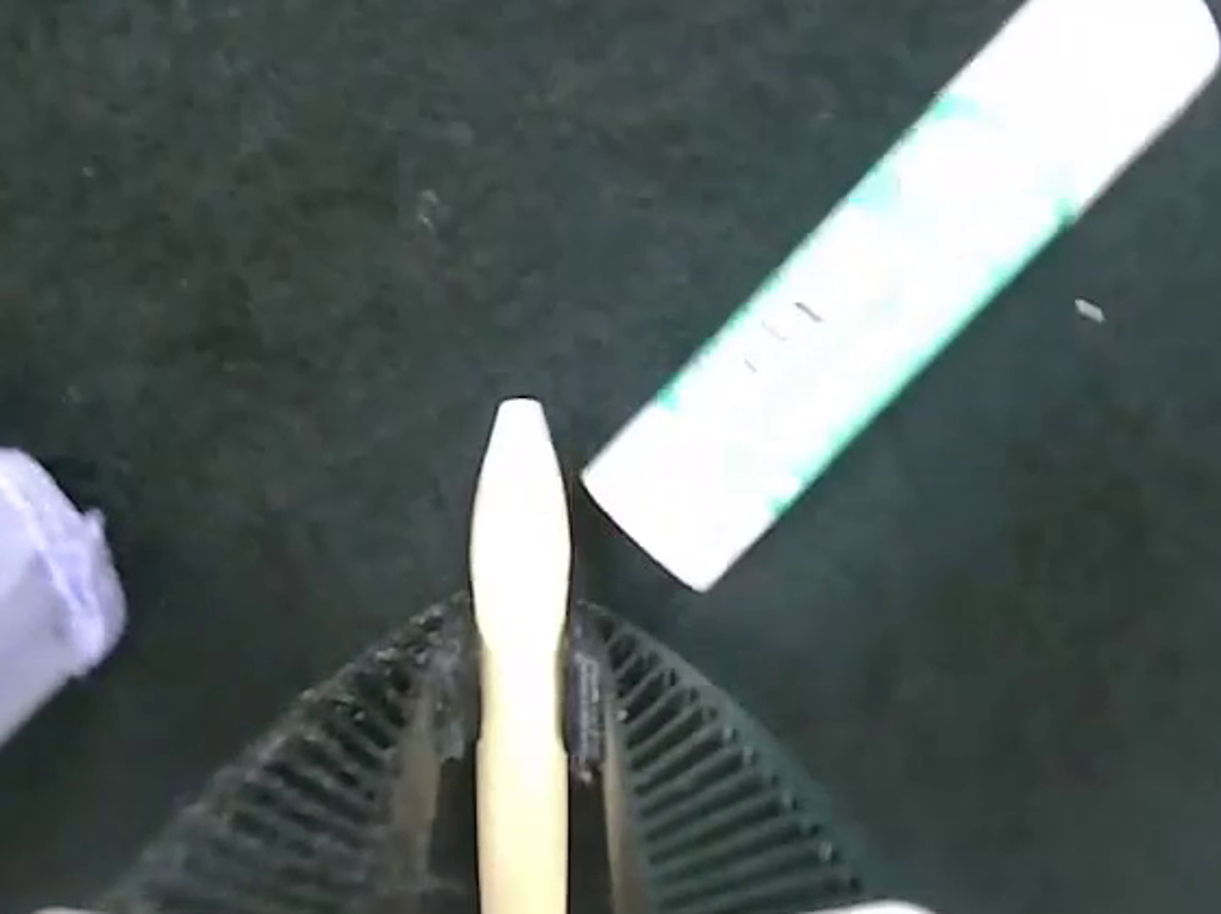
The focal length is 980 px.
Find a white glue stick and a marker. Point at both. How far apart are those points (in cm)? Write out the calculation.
White glue stick: at (1089, 70), depth: about 13.8 cm
Marker: at (523, 556), depth: about 12.5 cm
Offset across the image: about 10.3 cm
Depth offset = 13.8 - 12.5 = 1.3 cm
Distance = sqrt(offset across the image^2 + depth offset^2) = sqrt(10.3^2 + 1.3^2) = 10.4 cm
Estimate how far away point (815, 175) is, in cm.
13.8
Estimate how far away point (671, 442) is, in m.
0.14
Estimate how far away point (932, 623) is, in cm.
15.3
